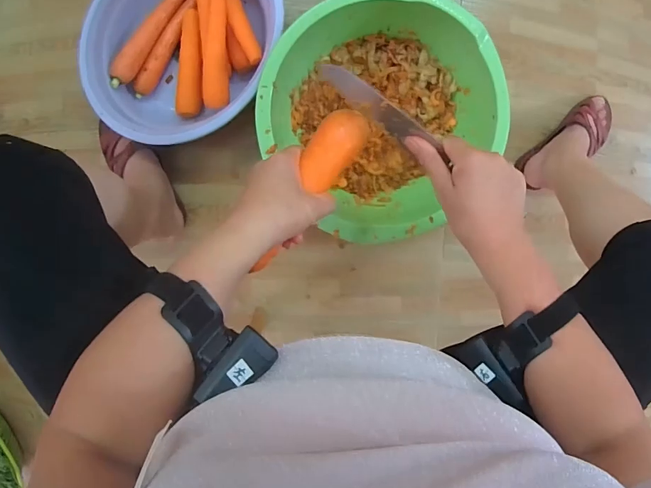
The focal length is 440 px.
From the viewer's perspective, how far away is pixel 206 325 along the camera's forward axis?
289 mm

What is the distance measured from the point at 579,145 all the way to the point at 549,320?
1.425 feet

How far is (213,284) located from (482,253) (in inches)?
8.28

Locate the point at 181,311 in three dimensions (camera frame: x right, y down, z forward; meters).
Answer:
(-0.098, 0.044, 0.278)

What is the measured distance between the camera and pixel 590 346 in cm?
29.5

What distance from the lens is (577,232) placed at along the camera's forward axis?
0.495 metres

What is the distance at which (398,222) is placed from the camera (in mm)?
580

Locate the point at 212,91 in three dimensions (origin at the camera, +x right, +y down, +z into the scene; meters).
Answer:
(-0.168, -0.209, 0.579)

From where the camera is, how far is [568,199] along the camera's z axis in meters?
0.538

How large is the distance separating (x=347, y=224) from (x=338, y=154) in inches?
7.34

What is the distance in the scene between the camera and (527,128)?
695 mm

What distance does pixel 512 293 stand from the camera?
324 mm

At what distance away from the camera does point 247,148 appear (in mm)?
660

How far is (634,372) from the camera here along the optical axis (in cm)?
34.5

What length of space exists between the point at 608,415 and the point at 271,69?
526 mm

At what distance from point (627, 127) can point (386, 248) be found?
0.547 meters

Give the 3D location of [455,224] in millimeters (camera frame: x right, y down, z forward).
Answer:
(108, -17, 353)
